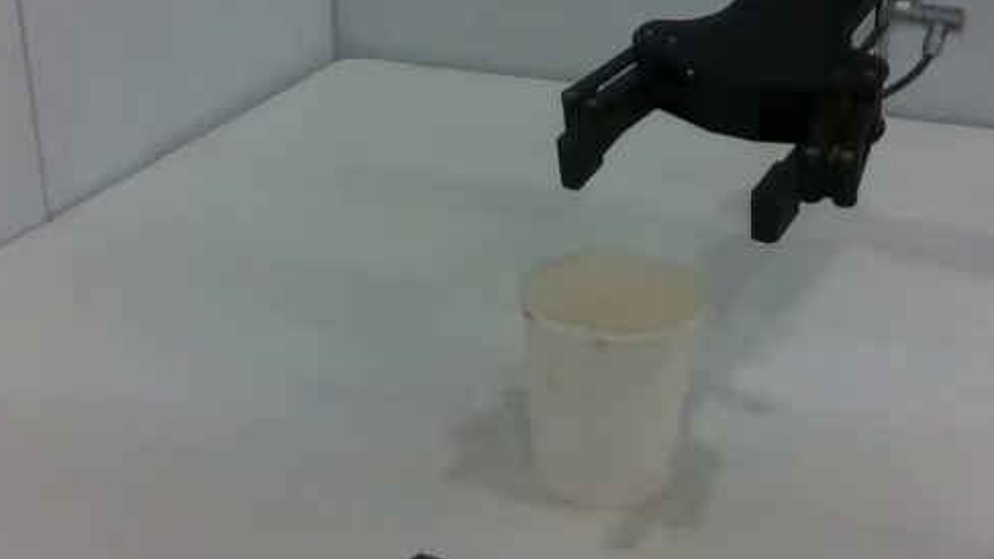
1. Compute the real length of the white paper cup.
0.097 m
2. How much jaw opening does the white paper cup require?
0.057 m
3. What's the depth to the white paper cup?
0.476 m
